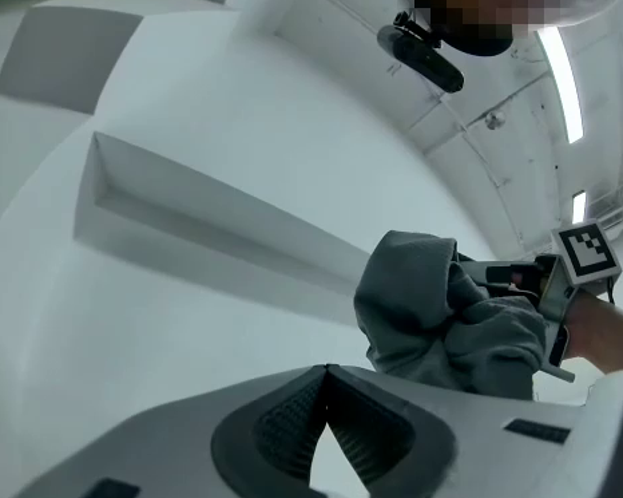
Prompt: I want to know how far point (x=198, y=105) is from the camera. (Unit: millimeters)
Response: Approximately 384 millimeters.

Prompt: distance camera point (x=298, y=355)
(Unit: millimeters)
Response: Maybe 413 millimeters.

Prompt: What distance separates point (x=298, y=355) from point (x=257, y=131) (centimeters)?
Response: They're about 52.6 centimeters apart.

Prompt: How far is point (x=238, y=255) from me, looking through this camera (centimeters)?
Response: The camera is 44.7 centimeters from point (x=238, y=255).

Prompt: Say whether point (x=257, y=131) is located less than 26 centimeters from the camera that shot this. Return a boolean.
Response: False

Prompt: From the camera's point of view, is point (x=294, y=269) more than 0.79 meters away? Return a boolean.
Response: False

